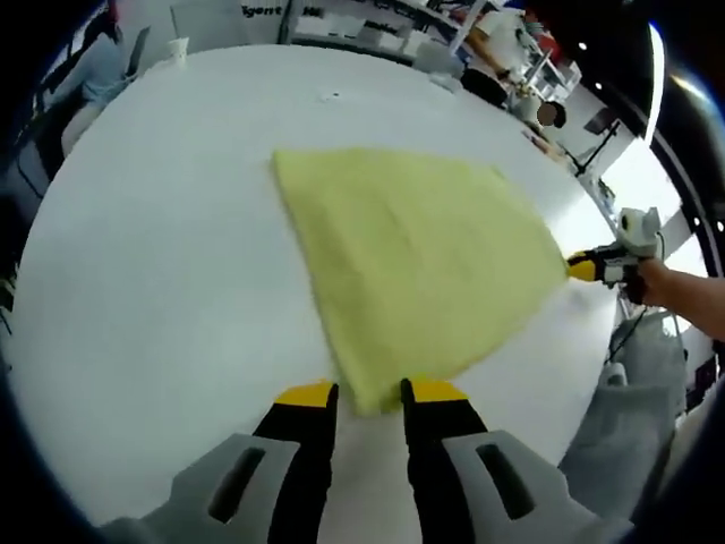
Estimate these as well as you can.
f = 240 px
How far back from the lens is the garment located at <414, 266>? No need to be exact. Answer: 7 inches
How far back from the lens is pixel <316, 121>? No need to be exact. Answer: 10 inches
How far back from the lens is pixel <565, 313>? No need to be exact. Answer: 9 inches
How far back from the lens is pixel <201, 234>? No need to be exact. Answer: 5 inches
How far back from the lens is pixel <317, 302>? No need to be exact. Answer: 6 inches
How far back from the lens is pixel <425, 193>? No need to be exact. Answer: 9 inches
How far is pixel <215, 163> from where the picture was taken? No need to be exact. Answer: 7 inches
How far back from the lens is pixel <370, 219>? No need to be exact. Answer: 7 inches
